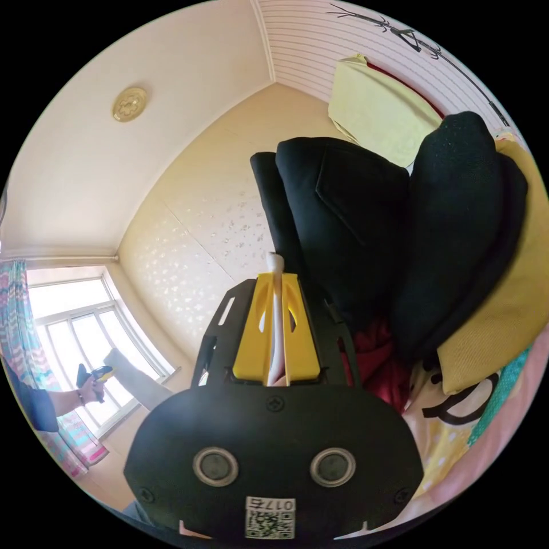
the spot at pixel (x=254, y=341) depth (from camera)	72 mm
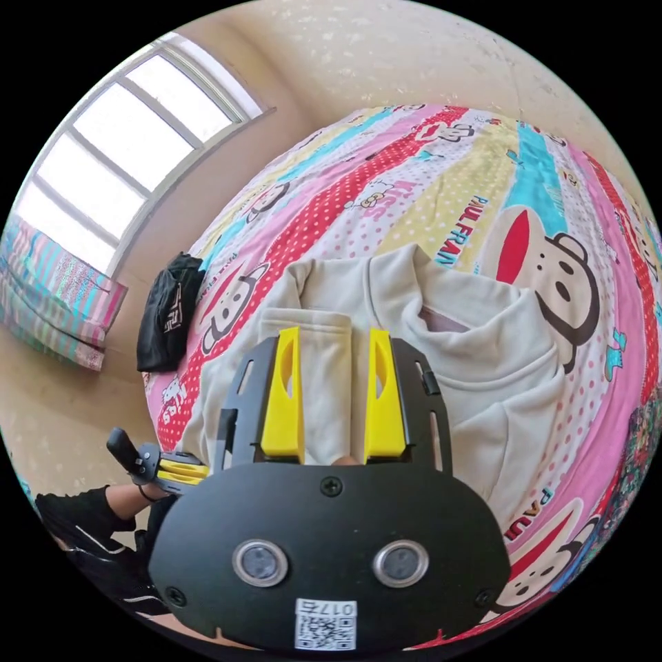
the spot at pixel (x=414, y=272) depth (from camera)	171 mm
